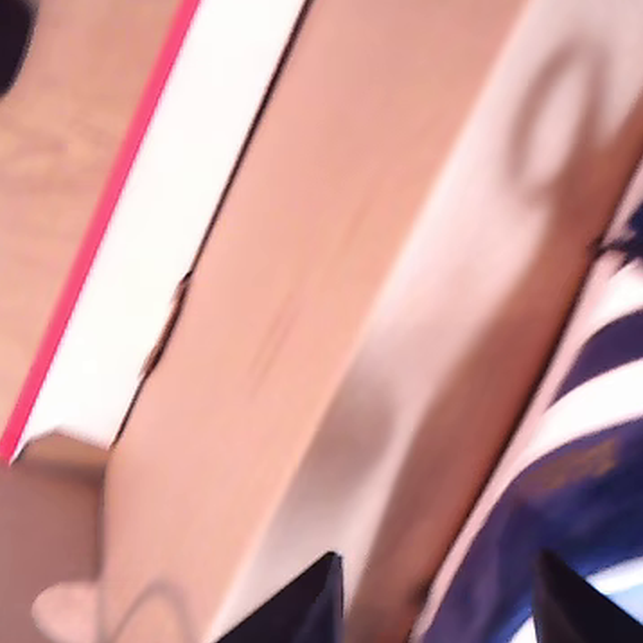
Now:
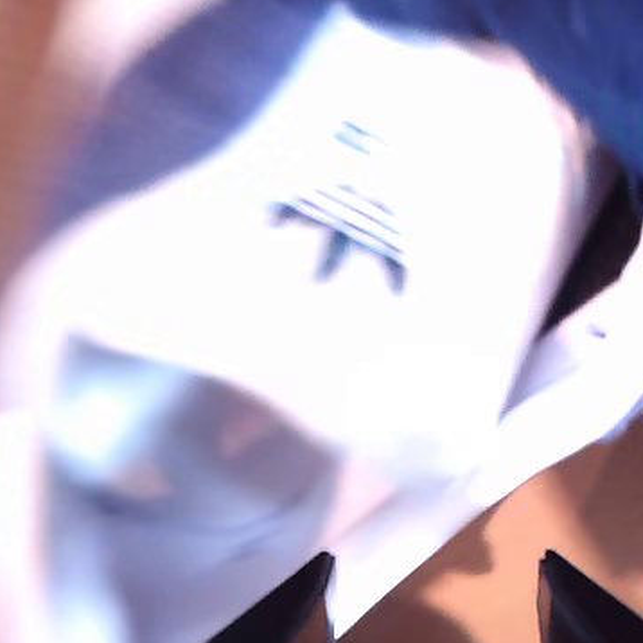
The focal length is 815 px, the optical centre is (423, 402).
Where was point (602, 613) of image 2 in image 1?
on the gripper
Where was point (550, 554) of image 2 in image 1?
on the gripper
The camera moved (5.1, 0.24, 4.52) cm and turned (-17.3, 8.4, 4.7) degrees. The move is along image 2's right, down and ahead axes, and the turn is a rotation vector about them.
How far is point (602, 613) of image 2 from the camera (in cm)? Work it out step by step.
In image 1: it moves with the camera, so can't triangulate
Estimated depth ≈ 10.7 cm
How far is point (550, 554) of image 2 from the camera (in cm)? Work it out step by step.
In image 1: it moves with the camera, so can't triangulate
Estimated depth ≈ 13.1 cm
